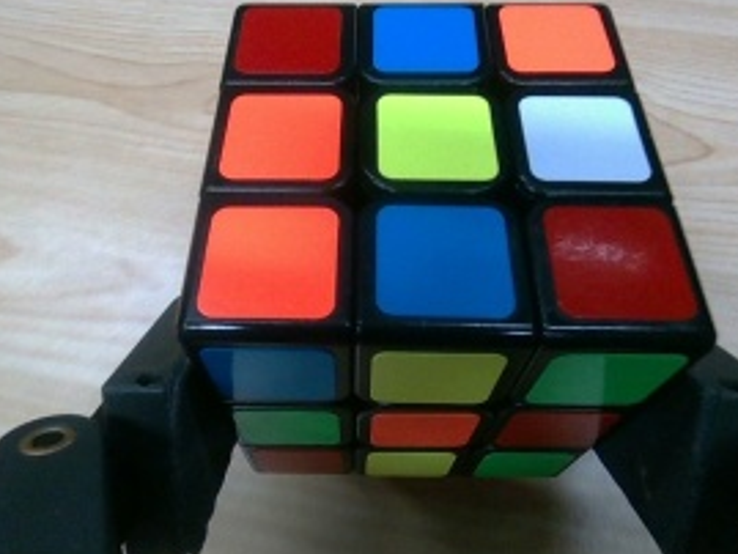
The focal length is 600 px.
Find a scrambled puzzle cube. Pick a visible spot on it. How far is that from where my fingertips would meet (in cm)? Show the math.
Where the fingertips would meet: at (396, 344), depth ≈ 11.2 cm
Scrambled puzzle cube: at (437, 229), depth ≈ 6.2 cm
Forward = object depth − fingertip depth = 6.2 − 11.2 = -5.0 cm
Right of the fingertips ≈ 0.0 cm
Down from the fingertips ≈ -1.6 cm
Distance = √(forward² + right² + down²) = √((-5.0)² + 0.0² + (-1.6)²) = 5.2 cm
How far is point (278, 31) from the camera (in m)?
0.077
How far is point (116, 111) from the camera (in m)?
0.166
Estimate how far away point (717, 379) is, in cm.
6.4
